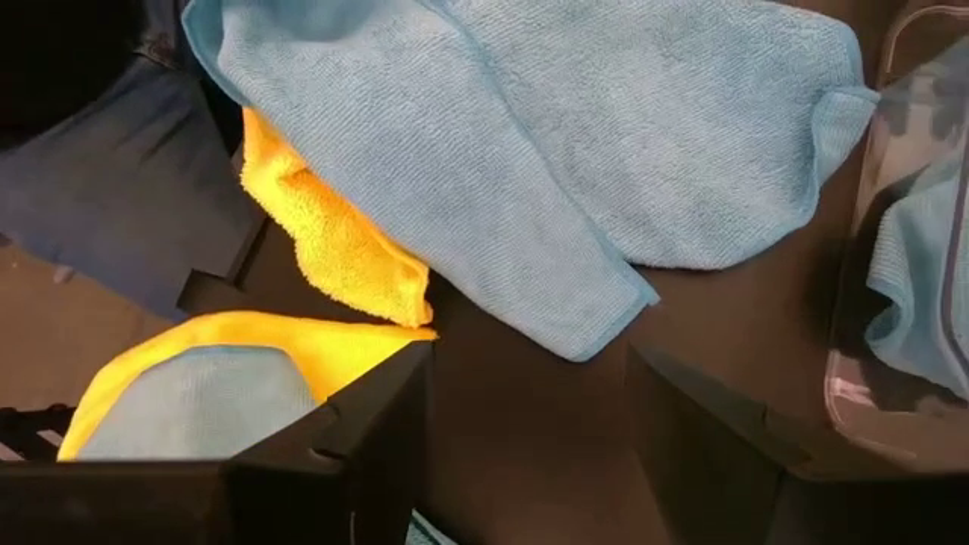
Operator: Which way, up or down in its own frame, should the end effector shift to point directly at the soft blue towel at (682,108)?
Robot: up
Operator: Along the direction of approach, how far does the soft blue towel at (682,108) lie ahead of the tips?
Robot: 16.7 centimeters
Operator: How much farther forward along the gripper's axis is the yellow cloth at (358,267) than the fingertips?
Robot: 14.7 centimeters
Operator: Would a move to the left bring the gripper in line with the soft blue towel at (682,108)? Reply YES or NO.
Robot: NO
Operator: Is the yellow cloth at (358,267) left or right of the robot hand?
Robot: left
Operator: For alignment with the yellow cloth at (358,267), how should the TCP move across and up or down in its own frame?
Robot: 7.8 centimeters left and 3.1 centimeters down
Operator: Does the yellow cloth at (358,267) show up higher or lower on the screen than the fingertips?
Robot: higher
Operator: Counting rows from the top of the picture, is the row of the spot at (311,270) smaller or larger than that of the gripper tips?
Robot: smaller
